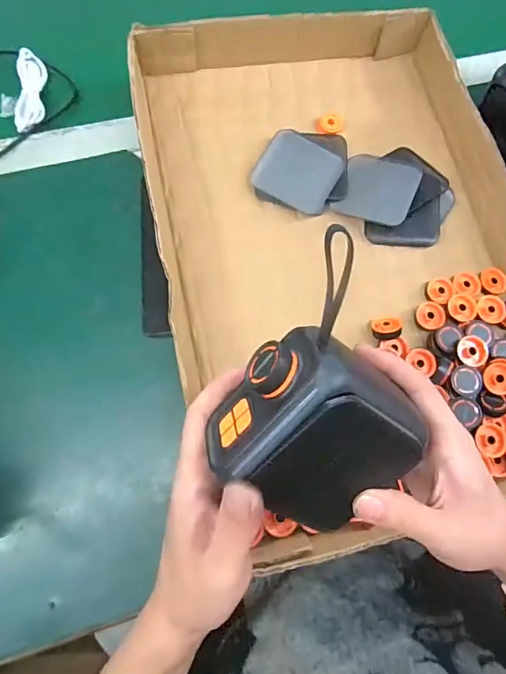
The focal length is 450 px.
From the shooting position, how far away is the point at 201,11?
81.1cm

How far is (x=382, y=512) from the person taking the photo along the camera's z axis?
23.6cm

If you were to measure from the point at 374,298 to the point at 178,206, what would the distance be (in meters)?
0.202

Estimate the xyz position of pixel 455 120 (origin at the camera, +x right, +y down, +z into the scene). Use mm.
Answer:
(204, -219, 420)

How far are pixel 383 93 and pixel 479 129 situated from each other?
118 millimetres

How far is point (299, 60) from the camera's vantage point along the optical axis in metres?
0.454

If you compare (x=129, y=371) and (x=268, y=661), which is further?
(x=129, y=371)

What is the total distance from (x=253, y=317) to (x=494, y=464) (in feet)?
0.767

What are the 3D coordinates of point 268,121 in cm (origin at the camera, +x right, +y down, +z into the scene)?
(1.6, -22.3, 44.8)

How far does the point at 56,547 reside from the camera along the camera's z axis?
1.243 feet

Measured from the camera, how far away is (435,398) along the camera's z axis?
0.255 m

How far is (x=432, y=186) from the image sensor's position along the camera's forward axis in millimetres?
413

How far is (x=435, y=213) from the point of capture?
16.49 inches

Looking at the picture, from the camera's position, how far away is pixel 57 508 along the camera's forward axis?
386 mm

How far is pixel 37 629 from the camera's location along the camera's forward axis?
14.52 inches

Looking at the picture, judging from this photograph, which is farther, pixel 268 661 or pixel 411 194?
pixel 411 194

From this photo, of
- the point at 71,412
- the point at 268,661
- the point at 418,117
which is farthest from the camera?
the point at 418,117

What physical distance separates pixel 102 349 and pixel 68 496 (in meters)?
0.118

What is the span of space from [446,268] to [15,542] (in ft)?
1.386

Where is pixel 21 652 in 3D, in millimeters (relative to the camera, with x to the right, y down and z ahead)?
(-163, 224, 367)

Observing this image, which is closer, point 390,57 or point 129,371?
point 129,371

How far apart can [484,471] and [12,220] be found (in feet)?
1.443

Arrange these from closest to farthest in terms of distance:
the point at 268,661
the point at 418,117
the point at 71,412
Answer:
1. the point at 268,661
2. the point at 71,412
3. the point at 418,117
